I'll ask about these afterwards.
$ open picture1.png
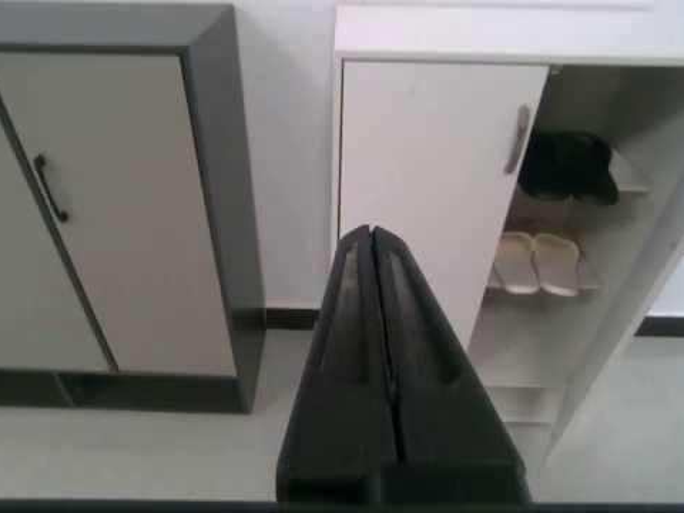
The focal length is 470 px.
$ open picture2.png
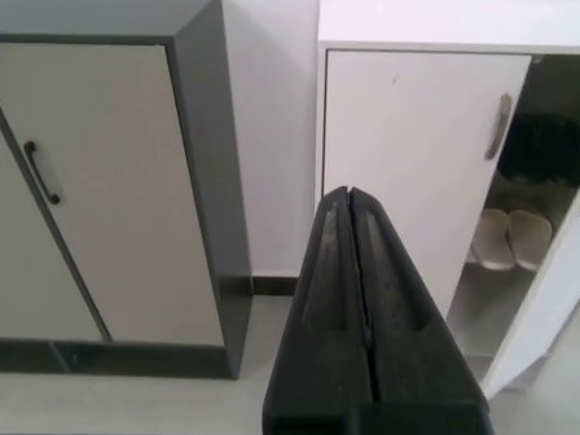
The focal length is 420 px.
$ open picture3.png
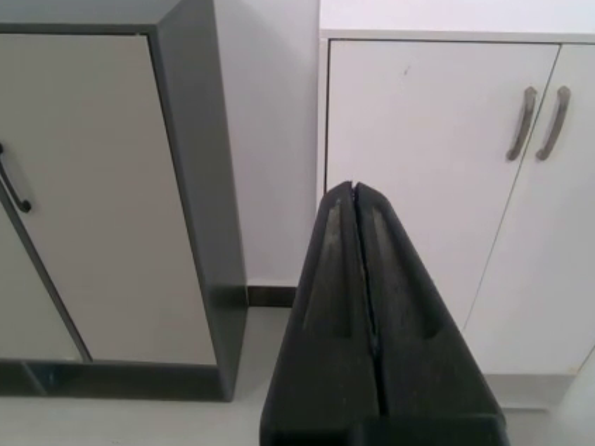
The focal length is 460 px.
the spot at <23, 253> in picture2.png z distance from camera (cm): 76.5
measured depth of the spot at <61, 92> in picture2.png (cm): 56.6
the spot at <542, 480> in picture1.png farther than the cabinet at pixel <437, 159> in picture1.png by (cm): 30.9
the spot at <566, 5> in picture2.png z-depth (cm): 61.5
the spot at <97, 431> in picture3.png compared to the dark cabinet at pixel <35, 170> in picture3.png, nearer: dark cabinet at pixel <35, 170> in picture3.png
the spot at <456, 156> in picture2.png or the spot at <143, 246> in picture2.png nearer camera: spot at <456, 156> in picture2.png
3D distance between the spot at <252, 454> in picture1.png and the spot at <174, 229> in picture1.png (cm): 51.6
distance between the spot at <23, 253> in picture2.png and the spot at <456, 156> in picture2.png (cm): 72.5
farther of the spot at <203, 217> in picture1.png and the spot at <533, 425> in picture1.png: spot at <533, 425> in picture1.png
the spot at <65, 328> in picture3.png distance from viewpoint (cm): 83.4
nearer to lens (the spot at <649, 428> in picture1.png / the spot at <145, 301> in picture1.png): spot at <145, 301> in picture1.png
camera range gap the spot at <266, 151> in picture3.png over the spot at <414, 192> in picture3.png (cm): 28.5
